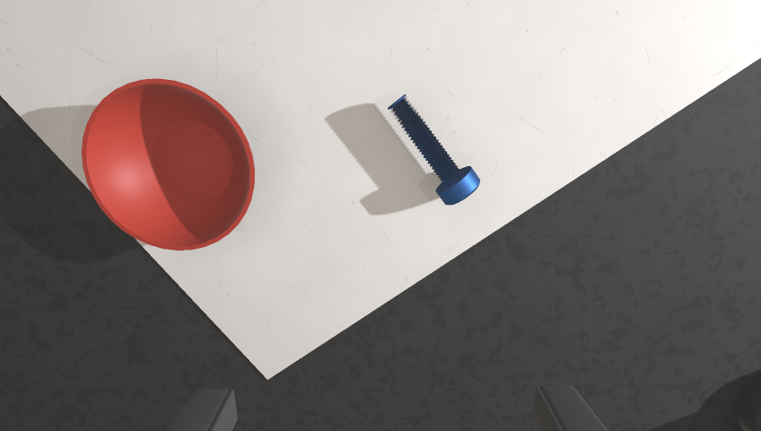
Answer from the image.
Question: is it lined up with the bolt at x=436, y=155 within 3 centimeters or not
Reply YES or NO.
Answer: NO

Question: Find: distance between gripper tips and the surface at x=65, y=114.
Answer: From the end effector fingertips to the surface at x=65, y=114 it is 324 millimeters.

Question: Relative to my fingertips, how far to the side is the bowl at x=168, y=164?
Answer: Compared with the fingertips, the bowl at x=168, y=164 sits off to the side by 159 millimeters left.

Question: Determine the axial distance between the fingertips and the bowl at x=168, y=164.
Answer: Projected onto the approach axis, the distance from the fingertips to the bowl at x=168, y=164 comes to 211 millimeters.

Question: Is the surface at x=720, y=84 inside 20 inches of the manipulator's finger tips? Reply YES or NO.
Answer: YES

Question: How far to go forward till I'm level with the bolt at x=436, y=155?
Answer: Depth-wise, along the approach, the bolt at x=436, y=155 lies in front of the fingers by 190 millimeters.

